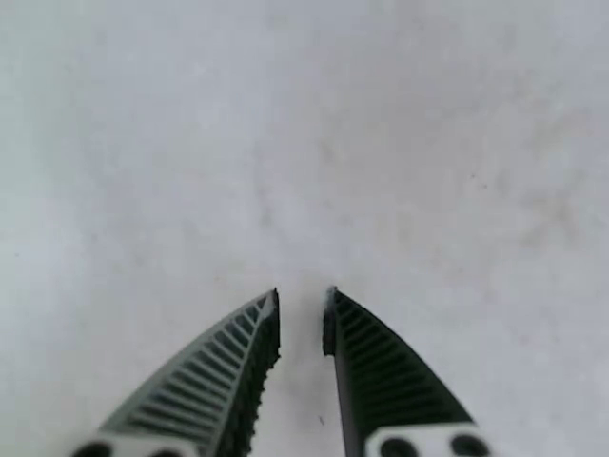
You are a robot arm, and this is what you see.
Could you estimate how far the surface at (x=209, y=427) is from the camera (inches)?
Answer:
3.4 in
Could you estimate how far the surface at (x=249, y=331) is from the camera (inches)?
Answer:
4.5 in
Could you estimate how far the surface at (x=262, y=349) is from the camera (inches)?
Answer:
4.4 in
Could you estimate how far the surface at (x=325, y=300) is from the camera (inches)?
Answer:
5.4 in
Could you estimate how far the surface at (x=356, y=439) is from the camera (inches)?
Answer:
3.3 in
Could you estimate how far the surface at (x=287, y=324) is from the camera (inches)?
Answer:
5.6 in
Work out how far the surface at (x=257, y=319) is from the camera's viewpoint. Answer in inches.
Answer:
4.8 in
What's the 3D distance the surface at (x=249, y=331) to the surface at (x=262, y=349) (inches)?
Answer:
0.3 in
